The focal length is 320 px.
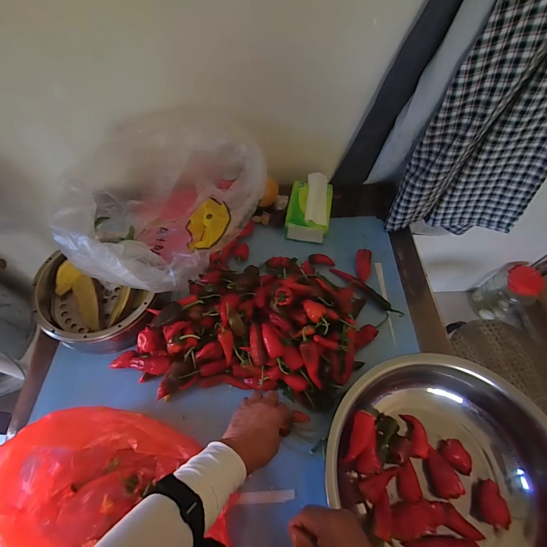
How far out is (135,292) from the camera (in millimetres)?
643

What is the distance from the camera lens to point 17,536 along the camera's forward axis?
1.378 ft

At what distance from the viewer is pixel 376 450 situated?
1.763ft

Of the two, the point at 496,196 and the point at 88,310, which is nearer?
the point at 88,310

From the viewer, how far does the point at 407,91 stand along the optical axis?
0.609 m

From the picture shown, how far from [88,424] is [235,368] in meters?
0.246

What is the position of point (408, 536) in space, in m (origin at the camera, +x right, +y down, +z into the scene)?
(0.198, 0.388, 0.468)

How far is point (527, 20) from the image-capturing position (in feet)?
1.398

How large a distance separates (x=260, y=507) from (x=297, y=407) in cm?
21.5

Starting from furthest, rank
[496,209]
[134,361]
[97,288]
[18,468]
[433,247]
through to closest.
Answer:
[433,247]
[496,209]
[97,288]
[134,361]
[18,468]

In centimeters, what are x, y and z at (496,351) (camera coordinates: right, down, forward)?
(64.1, 22.4, 91.3)

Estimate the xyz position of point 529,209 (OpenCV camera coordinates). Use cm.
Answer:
(101.4, -25.3, 125.8)

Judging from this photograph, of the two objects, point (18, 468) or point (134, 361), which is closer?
point (18, 468)

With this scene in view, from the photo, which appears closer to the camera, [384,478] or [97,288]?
[384,478]

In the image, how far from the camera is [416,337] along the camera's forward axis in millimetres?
652

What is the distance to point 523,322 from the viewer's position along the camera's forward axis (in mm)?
1348

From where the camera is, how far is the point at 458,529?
1.601 feet

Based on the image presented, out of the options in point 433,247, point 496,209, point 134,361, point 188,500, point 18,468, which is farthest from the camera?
point 433,247

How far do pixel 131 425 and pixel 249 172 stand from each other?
1.601 ft

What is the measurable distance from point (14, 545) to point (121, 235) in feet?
1.621

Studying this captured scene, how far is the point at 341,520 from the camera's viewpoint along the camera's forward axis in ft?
1.187

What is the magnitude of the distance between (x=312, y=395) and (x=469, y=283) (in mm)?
1259

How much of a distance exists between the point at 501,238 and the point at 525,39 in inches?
43.96
